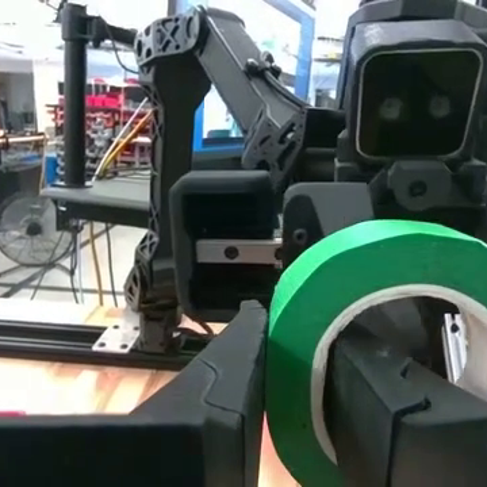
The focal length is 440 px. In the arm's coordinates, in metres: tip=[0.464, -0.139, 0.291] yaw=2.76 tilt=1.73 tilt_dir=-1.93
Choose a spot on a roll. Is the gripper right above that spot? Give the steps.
Roll: pixel (410, 292)
Spot straight below the gripper: (291, 323)
Offset right in the picture ~ 0.021 m
Offset up in the picture ~ -0.018 m (measured in the arm's xy plane; from this camera angle, the point appears above the landing spot)
Picture right, in the arm's axes = (cos(yaw), sin(yaw)) = (cos(2.76), sin(2.76)) = (-0.928, 0.372)
Picture up, in the arm's axes = (-sin(yaw), cos(yaw)) = (-0.372, -0.928)
Move = offset right * picture right + offset up * picture up = 0.021 * (-0.928, 0.372) + (-0.018) * (-0.372, -0.928) = (-0.013, 0.025) m
New position = tip + move = (0.464, -0.139) + (-0.013, 0.025) = (0.451, -0.114) m
Length of the move = sqrt((-0.013)**2 + 0.025**2) = 0.028 m
Lined up (within 0.02 m)? 0.028 >= 0.02, so no
